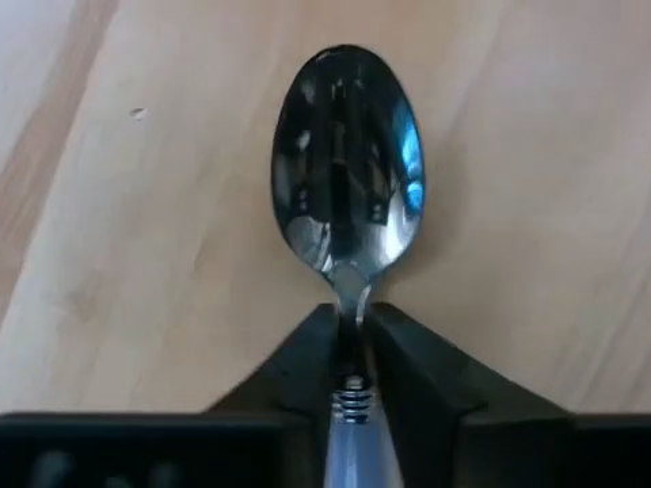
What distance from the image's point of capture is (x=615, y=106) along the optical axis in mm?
87

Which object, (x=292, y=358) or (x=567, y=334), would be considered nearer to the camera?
(x=292, y=358)

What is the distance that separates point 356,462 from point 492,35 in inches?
3.70

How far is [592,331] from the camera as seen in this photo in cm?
9.3

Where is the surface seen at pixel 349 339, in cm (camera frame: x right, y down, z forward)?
(0.5, 2.0, 9.1)

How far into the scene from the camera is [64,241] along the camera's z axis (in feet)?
0.337

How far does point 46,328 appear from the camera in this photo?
0.349ft

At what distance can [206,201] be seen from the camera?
9.7 centimetres

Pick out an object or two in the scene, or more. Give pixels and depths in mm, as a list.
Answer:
- purple-handled spoon (350, 178): 84 mm

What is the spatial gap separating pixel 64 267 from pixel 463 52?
101 millimetres

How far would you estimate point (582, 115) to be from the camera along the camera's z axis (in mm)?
88

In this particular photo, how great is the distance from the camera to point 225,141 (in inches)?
3.72

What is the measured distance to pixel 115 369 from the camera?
10.6 cm

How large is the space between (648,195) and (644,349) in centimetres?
3.2

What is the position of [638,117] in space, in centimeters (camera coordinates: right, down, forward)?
(6.1, -2.5, 8.7)

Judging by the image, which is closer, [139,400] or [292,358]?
[292,358]

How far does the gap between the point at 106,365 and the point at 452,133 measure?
0.096 metres
